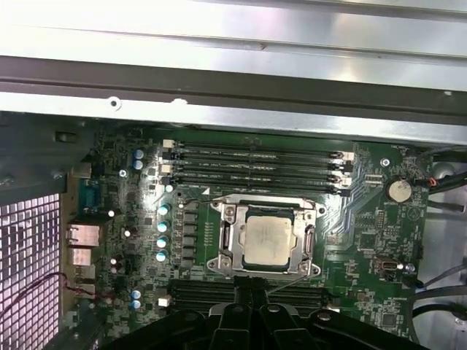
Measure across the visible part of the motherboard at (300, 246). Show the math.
Real size ≈ 29.2 cm
Endpoints: (87, 228), (421, 257)
Apparent size = √((421 − 87)² + (257 − 228)²) = 335 px
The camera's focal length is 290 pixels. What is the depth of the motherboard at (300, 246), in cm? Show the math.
Depth = focal length × real size ÷ apparent size = 290 × 29.2 ÷ 335 = 25.3 cm
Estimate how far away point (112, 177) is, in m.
0.255
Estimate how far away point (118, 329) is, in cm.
26.9
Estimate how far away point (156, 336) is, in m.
0.094
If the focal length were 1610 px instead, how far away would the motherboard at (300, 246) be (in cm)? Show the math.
Depth = focal length × real size ÷ apparent size = 1610 × 29.2 ÷ 335 = 140.3 cm
